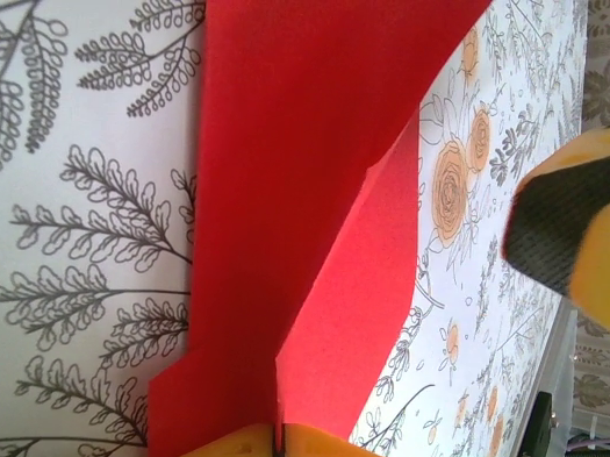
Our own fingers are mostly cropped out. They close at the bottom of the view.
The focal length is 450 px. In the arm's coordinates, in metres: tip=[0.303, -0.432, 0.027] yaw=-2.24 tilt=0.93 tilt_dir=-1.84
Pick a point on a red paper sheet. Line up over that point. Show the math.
Red paper sheet: pixel (316, 84)
Going straight down, the gripper lands at: (250, 434)
Offset right in the image ≈ 0.013 m
Offset up in the image ≈ 0.074 m
Image right, in the arm's axes = (cos(yaw), sin(yaw)) = (cos(-2.24), sin(-2.24)) = (-0.620, -0.784)
Image up, in the arm's axes = (-sin(yaw), cos(yaw)) = (0.784, -0.620)
Move = offset right * image right + offset up * image up = 0.013 * (-0.620, -0.784) + 0.074 * (0.784, -0.620) = (0.050, -0.056) m
Goal = tip + move = (0.303, -0.432) + (0.050, -0.056) = (0.353, -0.488) m
Length of the move = sqrt(0.050^2 + (-0.056)^2) = 0.075 m
Lined up before the move (within 0.02 m)? 0.075 >= 0.02, so no
